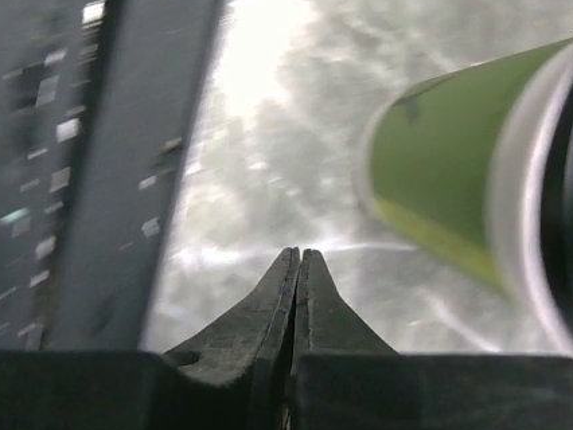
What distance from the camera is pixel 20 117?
0.168 m

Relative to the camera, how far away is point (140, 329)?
0.627ft

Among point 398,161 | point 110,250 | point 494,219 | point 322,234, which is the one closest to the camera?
point 494,219

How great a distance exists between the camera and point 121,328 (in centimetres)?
18.9

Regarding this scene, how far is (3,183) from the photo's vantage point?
169 millimetres

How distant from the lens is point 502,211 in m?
0.104

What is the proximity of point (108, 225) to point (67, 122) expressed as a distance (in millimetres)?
36

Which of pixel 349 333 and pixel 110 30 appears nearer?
pixel 349 333

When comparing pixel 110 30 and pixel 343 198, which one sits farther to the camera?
pixel 343 198

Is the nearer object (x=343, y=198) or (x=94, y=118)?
(x=94, y=118)

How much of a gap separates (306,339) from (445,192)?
0.064 m

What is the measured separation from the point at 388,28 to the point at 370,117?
35 millimetres

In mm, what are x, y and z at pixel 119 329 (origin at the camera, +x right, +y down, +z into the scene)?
(-58, 40, 189)

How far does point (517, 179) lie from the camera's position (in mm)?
99

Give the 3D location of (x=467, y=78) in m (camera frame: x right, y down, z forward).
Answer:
(0.051, -0.038, 0.144)

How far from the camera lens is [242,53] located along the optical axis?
18.7cm

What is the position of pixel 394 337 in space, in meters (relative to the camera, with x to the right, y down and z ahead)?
(0.046, 0.052, 0.223)

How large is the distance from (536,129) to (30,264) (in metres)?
0.155

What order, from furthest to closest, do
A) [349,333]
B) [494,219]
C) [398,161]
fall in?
1. [398,161]
2. [494,219]
3. [349,333]

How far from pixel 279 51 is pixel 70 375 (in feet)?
0.559

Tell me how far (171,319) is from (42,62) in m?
0.095

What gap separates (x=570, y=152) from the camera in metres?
0.090

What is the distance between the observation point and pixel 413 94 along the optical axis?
0.577 ft
